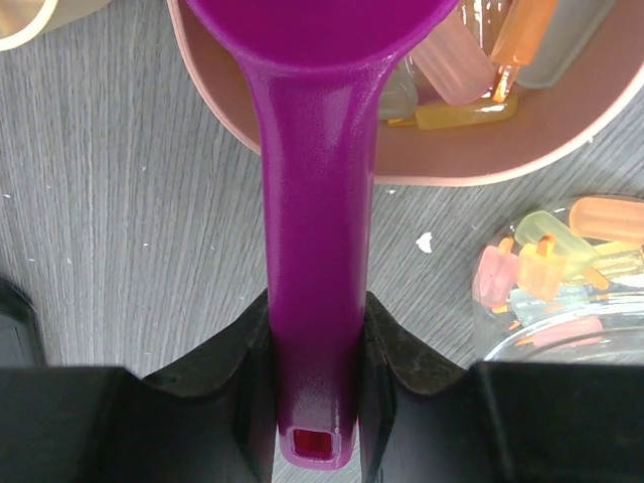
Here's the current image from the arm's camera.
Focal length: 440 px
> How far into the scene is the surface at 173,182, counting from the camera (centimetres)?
18.3 cm
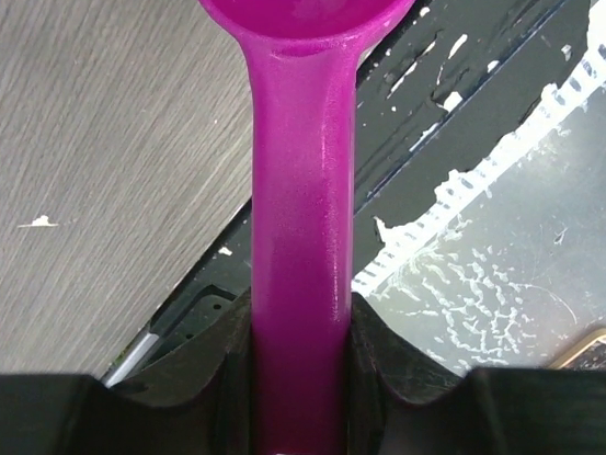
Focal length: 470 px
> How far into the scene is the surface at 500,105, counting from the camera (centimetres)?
29.4 cm
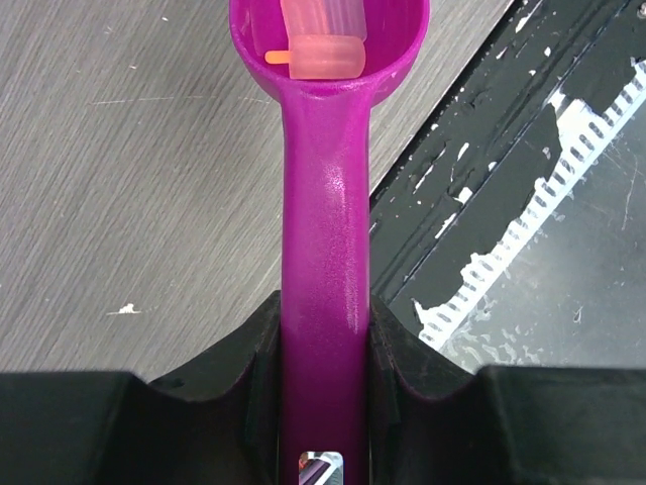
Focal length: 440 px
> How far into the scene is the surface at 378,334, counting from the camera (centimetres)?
10.0 cm
